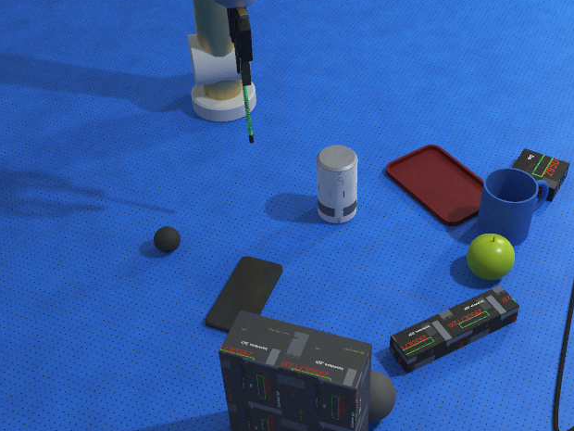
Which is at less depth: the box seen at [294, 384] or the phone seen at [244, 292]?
the box
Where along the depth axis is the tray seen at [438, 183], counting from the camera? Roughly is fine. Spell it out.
one hundred forty-one centimetres
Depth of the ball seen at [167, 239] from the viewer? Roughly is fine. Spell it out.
one hundred twenty-nine centimetres
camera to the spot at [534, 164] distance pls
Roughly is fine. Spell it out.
one hundred forty centimetres
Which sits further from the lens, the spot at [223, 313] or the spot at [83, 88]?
the spot at [83, 88]
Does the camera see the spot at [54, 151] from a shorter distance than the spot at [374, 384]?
no
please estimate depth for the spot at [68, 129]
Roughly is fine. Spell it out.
one hundred fifty-eight centimetres
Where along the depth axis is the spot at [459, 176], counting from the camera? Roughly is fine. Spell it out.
one hundred forty-three centimetres
